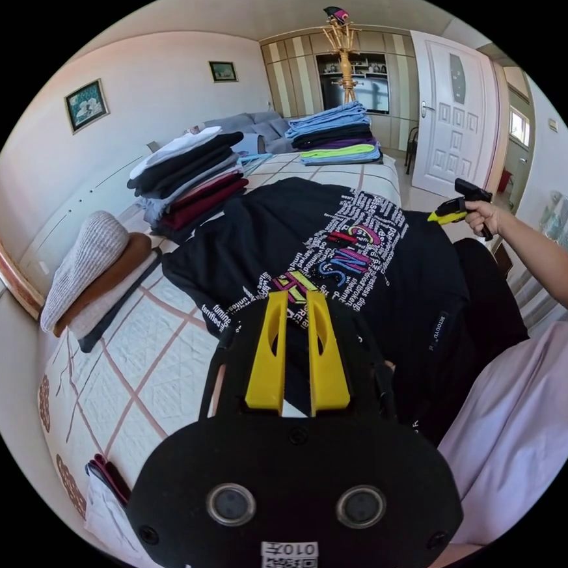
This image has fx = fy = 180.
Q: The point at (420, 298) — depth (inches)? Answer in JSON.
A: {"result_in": 13.4}
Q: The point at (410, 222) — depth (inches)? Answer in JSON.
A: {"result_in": 19.2}
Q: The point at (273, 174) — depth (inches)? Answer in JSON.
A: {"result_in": 37.7}
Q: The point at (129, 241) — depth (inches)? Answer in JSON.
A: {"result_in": 18.9}
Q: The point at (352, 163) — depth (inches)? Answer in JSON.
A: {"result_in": 34.9}
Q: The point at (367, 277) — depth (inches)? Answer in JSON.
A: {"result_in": 14.5}
